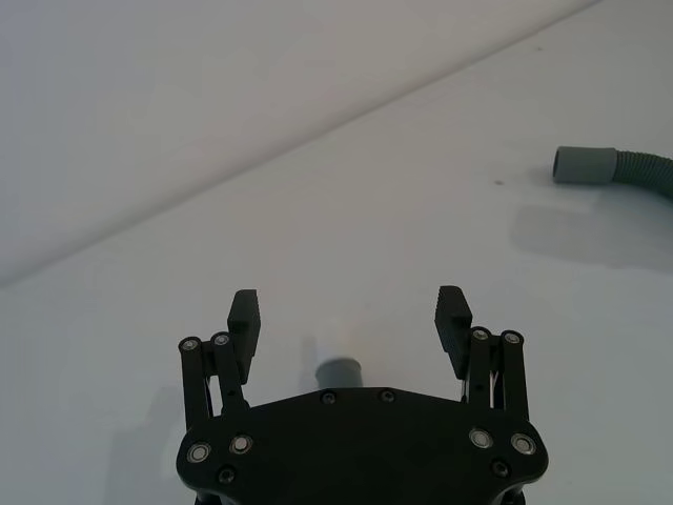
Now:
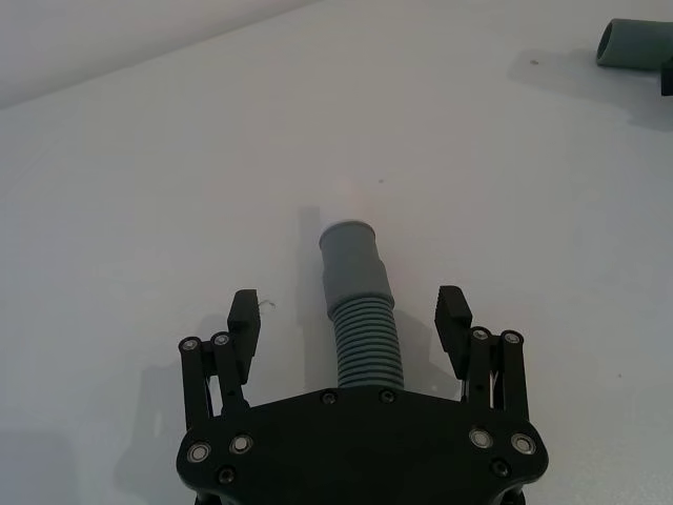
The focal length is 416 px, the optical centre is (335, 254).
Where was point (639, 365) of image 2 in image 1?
[592, 478]
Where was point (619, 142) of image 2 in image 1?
[575, 255]
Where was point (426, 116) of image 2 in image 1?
[403, 249]
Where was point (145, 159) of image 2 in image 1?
[174, 299]
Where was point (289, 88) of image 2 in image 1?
[290, 227]
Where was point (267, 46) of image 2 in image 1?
[272, 187]
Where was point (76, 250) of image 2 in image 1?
[120, 388]
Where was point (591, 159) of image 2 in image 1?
[549, 276]
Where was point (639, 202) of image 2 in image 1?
[592, 315]
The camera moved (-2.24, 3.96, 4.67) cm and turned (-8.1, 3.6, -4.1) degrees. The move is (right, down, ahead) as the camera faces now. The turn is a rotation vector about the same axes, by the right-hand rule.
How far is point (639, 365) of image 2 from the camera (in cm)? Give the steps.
Same point in image 1: (592, 478)
Lens distortion: small
Without the rotation = (592, 478) rotated by (8.1, -3.6, 4.1) degrees = (530, 416)
Disparity in x = 530 - 639 = -109 px
Pixels from centre = 530 - 335 = 195 px
Depth = (focal length * move right - pixels from centre * move ahead) / disparity = (416 * (-2.24) - 195 * 4.67) / (-109) = (-931.84 - 910.65) / (-109) = -1842.49 / (-109) = 16.9 cm
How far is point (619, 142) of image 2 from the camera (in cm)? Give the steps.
Same point in image 1: (575, 255)
Lens distortion: small
Without the rotation = (575, 255) rotated by (8.1, -3.6, 4.1) degrees = (544, 213)
Disparity in x = 544 - 619 = -75 px
Pixels from centre = 544 - 335 = 209 px
Depth = (focal length * move right - pixels from centre * move ahead) / disparity = (416 * (-2.24) - 209 * 4.67) / (-75) = (-931.84 - 976.03) / (-75) = -1907.87 / (-75) = 25.4 cm
